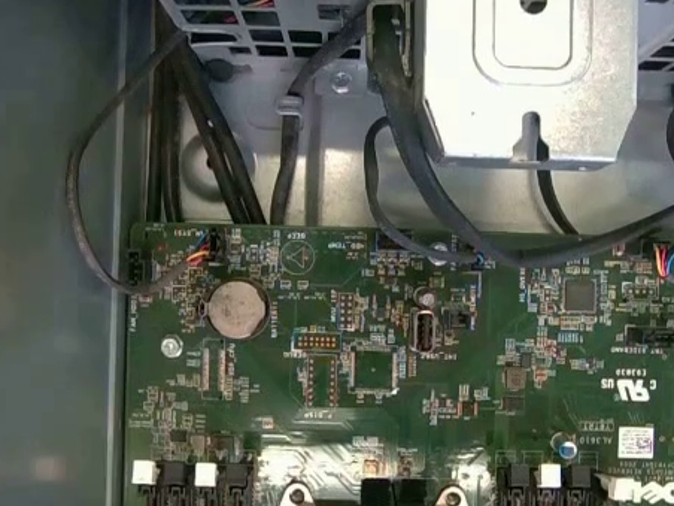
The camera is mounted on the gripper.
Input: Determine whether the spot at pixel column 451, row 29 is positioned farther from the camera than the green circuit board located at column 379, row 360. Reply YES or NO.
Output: NO
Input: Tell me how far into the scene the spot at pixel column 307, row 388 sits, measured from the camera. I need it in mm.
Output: Somewhere near 210 millimetres.
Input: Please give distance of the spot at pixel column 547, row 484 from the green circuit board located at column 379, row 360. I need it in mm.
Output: Somewhere around 70 millimetres.
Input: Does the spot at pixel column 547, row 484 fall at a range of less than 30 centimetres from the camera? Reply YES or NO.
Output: YES
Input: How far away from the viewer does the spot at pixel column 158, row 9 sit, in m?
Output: 0.210 metres from the camera.
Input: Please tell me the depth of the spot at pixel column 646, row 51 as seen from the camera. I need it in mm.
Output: Roughly 200 millimetres.
